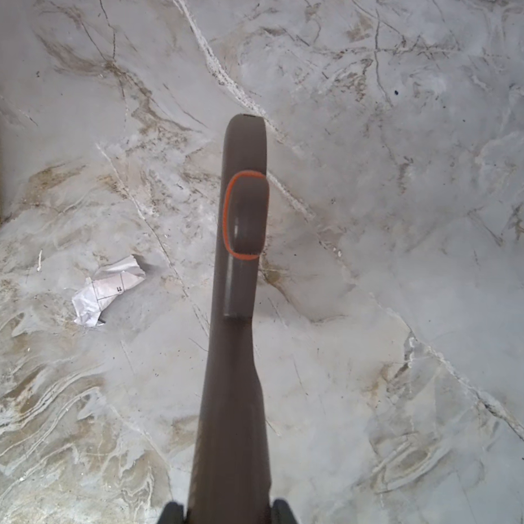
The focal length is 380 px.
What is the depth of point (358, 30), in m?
0.372
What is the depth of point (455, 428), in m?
0.316
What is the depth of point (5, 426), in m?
0.334
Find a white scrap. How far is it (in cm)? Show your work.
Location: (116, 277)
Edges: (74, 320), (135, 259)
Apparent span = √((135 − 74)² + (320 − 259)²) = 86 px
Real span ≈ 7.3 cm
Depth = focal length × real span ÷ apparent span = 380 × 7.3 ÷ 86 = 32.3 cm
